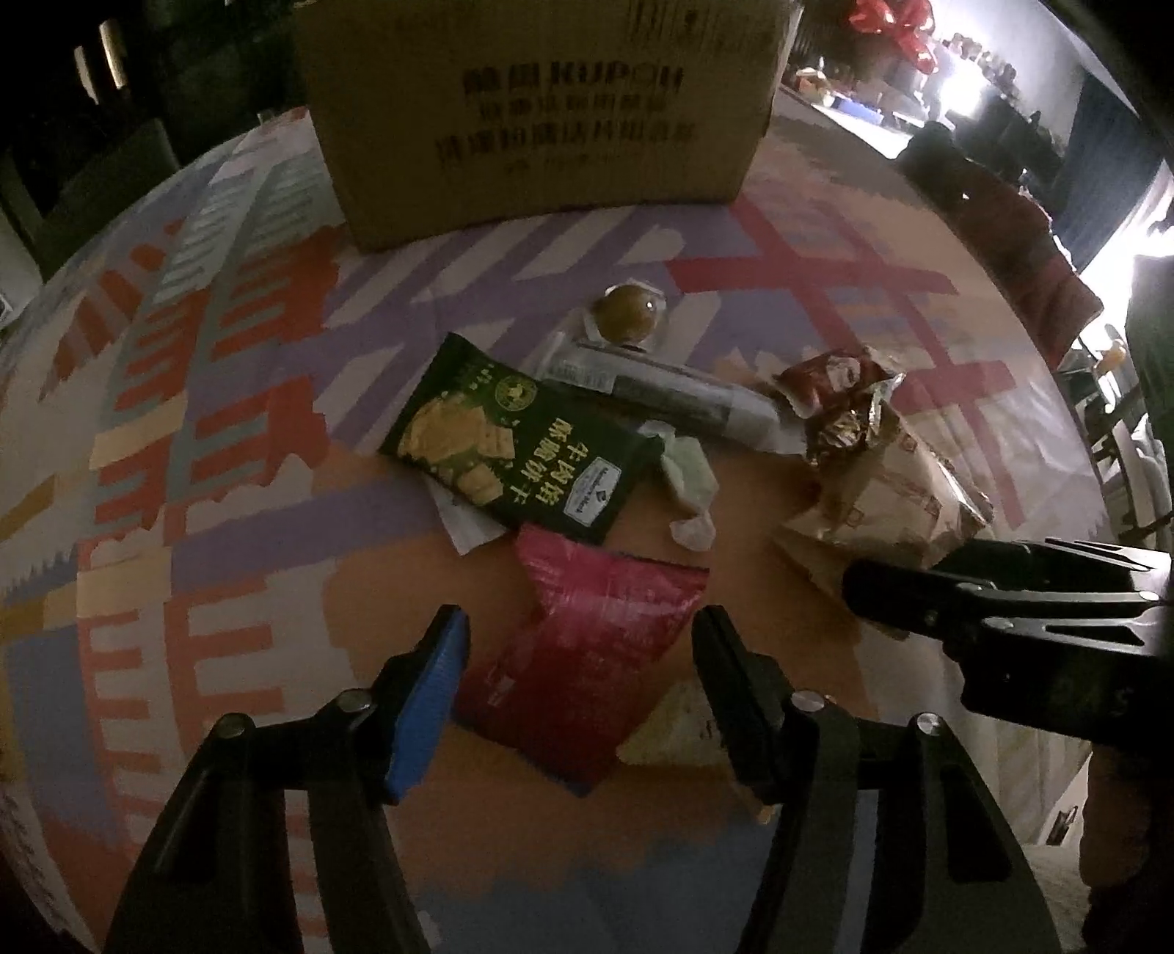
Operator: Can you estimate how wide the green packet located at [513, 456] actually is (m)? Answer in JSON.
Robot: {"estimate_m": 0.047}
Operator: How distant is the patterned tablecloth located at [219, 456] from the red packet located at [587, 646] (m)? Answer in JSON.
Robot: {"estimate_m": 0.180}
Operator: Can you tell me which is farther away, the red packet located at [587, 646] or the green packet located at [513, 456]? Answer in JSON.
Robot: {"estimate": "green packet"}
